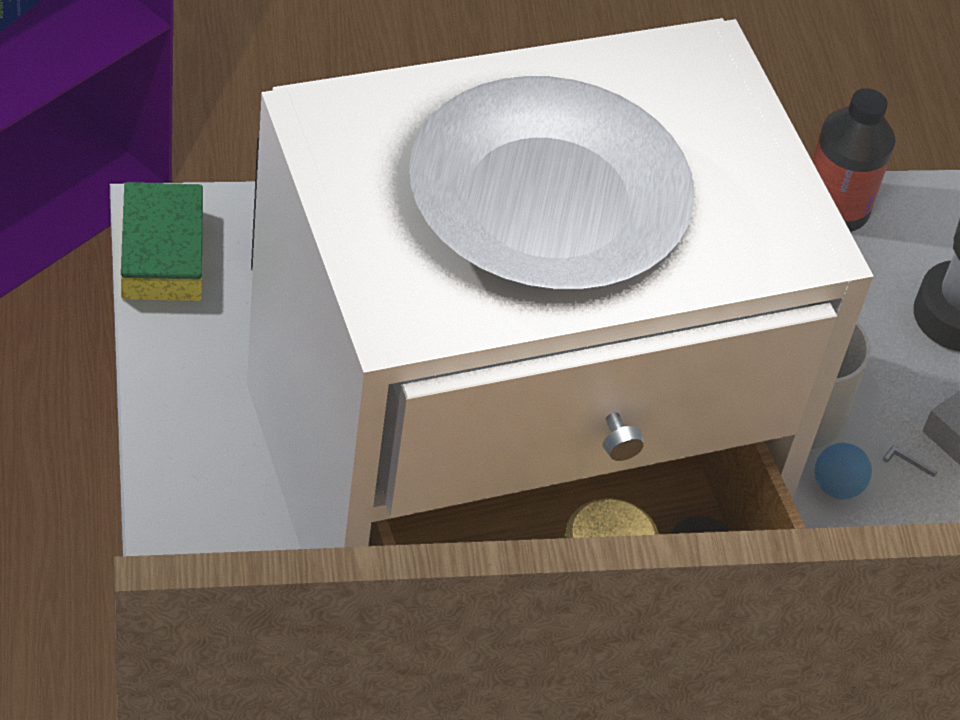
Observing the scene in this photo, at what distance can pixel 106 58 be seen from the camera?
2.956 meters

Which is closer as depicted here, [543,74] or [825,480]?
[543,74]

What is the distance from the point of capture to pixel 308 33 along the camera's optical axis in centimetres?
344.9

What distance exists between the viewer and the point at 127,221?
1.946m

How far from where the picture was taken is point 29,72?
2.927 metres

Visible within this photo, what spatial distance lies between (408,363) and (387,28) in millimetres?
2020

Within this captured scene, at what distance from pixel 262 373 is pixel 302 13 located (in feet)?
5.661

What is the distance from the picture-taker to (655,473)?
73.05 inches

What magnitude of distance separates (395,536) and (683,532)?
8.49 inches

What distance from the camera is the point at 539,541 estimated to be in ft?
3.955

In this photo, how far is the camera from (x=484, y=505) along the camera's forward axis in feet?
5.950

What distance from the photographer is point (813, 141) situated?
3.423 meters

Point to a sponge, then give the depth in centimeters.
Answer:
(162,241), 193.7 centimeters

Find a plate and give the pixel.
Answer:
(552, 182)

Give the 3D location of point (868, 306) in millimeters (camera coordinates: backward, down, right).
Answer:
(-2020, -45, 326)

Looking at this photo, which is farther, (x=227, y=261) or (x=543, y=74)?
(x=227, y=261)

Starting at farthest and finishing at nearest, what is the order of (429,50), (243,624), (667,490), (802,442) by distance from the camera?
(429,50), (667,490), (802,442), (243,624)

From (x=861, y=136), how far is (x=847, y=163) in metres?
0.026

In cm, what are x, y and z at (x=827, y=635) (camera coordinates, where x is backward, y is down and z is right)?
(-127.6, 14.6, 18.4)
